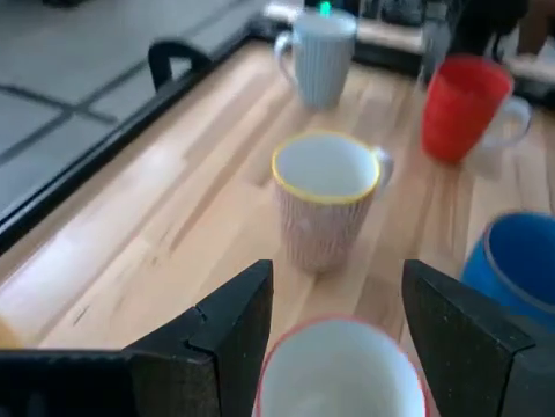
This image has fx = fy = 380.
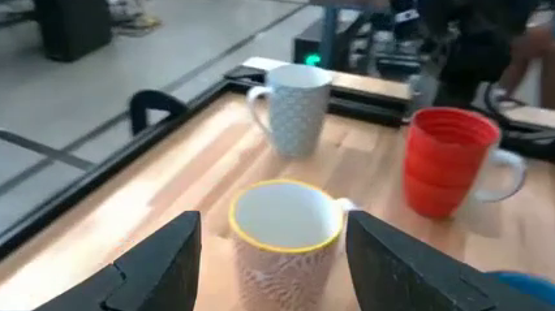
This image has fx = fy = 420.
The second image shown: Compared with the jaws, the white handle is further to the right in the image.
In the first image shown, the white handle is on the right.
